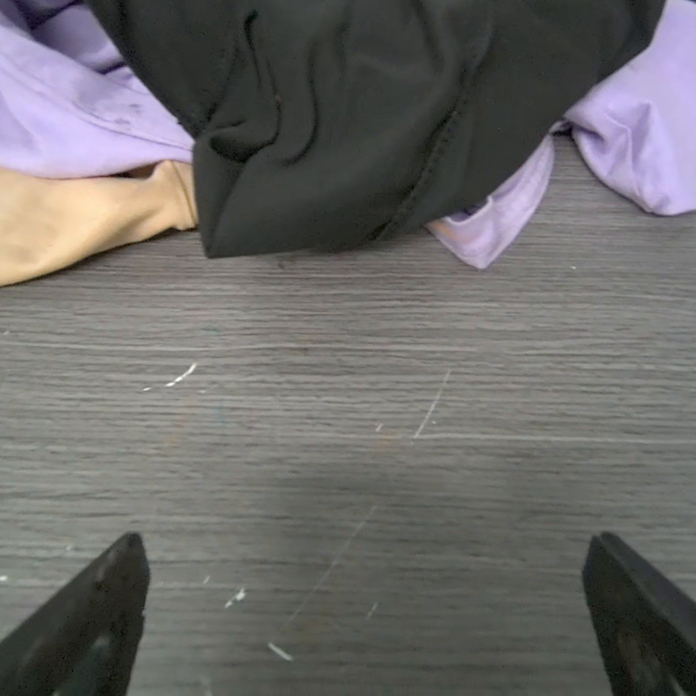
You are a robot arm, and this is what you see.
(1) If this photo were mirrored side-to-side, on which side of centre would the lilac cloth near (x=34, y=99) be: left or right?
[A] right
[B] left
Solution: A
(2) If the image were rotated by four quarter turns, would the lilac cloth near (x=34, y=99) sit on the right or left?
[A] left
[B] right
Solution: A
